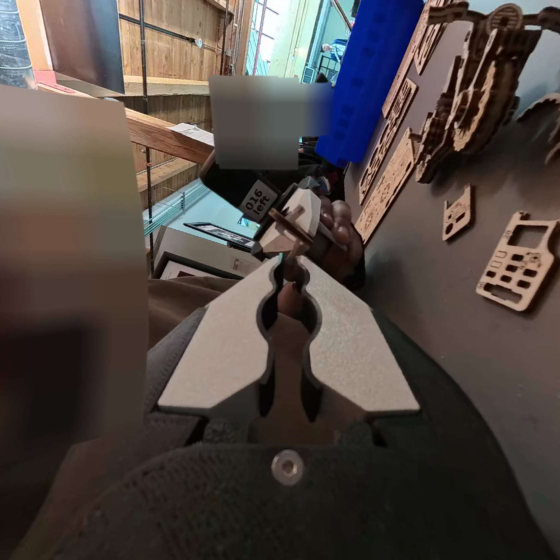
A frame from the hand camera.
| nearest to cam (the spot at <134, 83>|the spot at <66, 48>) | spot at <66, 48> |
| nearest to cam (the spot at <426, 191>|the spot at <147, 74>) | spot at <426, 191> |
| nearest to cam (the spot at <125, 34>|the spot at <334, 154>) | spot at <334, 154> |
